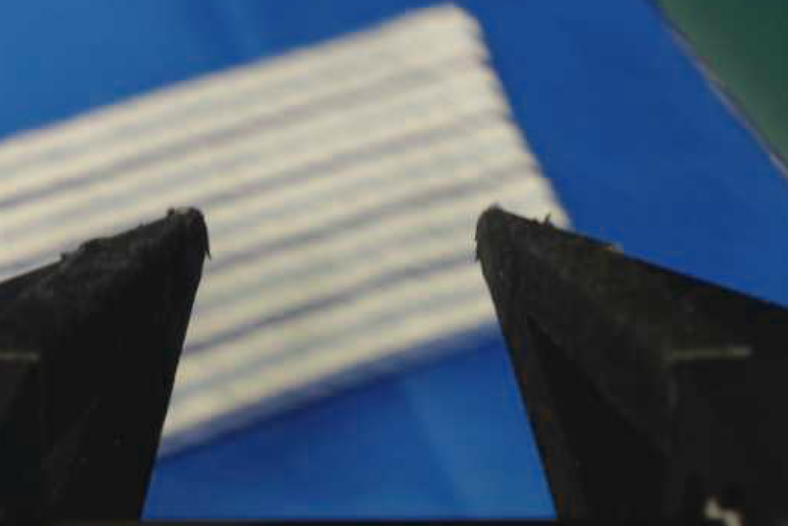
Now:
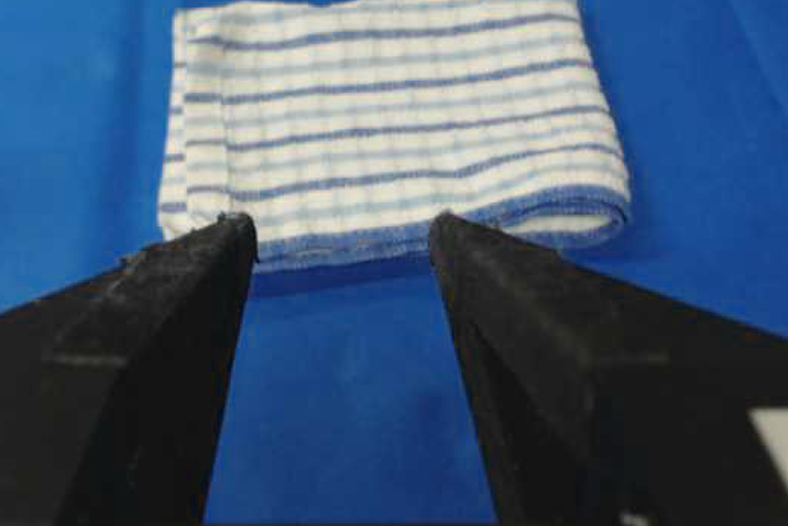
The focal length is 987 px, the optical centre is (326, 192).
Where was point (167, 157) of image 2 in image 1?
out of view
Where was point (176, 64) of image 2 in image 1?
out of view
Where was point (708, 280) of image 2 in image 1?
[275, 483]
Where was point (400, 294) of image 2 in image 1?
out of view
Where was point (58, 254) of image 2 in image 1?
out of view
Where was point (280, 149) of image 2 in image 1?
out of view
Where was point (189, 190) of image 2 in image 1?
out of view
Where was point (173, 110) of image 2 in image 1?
out of view
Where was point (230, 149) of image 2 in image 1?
out of view
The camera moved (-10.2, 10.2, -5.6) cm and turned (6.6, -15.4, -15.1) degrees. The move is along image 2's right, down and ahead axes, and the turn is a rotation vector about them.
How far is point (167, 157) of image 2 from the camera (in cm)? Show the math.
Match in image 1: out of view, so can't triangulate
Estimated depth ≈ 40.7 cm
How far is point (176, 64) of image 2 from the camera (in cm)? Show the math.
Match in image 1: out of view, so can't triangulate
Estimated depth ≈ 43.9 cm
